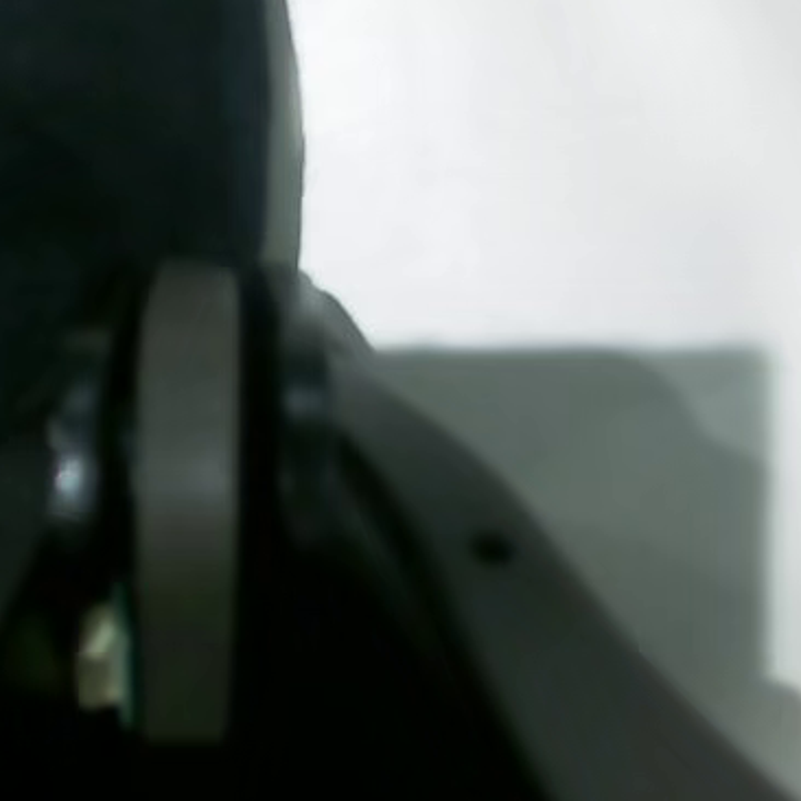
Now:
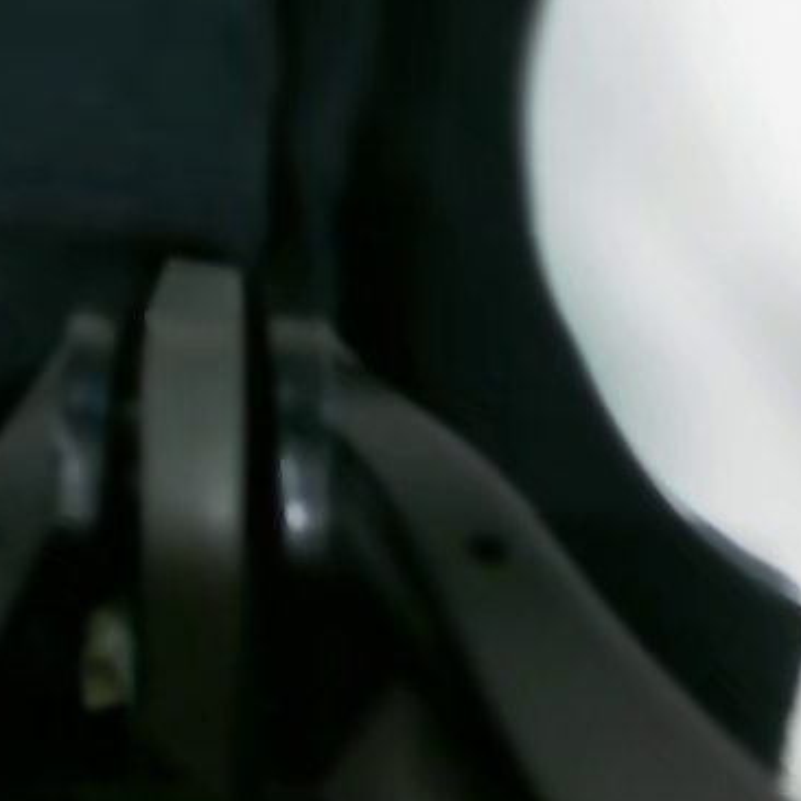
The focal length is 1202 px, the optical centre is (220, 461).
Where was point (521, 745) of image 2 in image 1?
on the gripper
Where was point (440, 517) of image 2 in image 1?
on the gripper
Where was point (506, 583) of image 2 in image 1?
on the gripper
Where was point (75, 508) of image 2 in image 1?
on the gripper
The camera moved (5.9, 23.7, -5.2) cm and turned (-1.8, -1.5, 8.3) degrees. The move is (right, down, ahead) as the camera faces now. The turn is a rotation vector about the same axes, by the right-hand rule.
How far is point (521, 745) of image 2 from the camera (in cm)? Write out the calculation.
Same point in image 1: it moves with the camera, so can't triangulate
Depth by eye ≈ 6.7 cm
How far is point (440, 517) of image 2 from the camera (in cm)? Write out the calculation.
Same point in image 1: it moves with the camera, so can't triangulate
Depth by eye ≈ 8.7 cm
